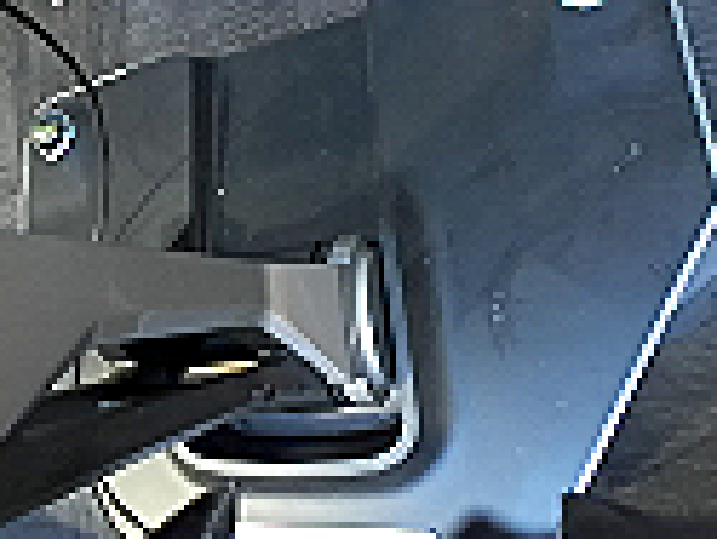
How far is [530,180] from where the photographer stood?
400 millimetres

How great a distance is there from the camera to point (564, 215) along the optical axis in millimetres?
390

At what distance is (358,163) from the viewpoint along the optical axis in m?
0.47

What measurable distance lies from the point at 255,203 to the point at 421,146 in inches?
6.76

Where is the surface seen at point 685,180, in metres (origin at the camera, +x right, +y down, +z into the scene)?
(0.231, -0.063, 0.373)

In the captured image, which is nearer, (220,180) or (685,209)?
(685,209)

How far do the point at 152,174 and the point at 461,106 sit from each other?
0.31 meters

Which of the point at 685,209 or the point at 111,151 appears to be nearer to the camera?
the point at 685,209

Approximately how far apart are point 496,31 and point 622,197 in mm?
171

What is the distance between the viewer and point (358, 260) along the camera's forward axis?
0.35 m

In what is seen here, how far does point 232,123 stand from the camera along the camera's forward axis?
1.729 feet

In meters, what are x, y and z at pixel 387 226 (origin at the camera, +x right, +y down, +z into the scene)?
(0.024, -0.036, 0.426)

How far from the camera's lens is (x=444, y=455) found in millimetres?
381

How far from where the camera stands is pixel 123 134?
20.49 inches

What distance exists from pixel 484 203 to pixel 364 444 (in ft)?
0.70

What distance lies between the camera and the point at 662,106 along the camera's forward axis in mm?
384

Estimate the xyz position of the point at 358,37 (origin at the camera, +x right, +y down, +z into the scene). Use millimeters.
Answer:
(-1, -235, 508)

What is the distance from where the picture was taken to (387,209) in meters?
0.43

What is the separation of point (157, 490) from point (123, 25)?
0.78 metres

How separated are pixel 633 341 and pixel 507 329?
0.272 ft
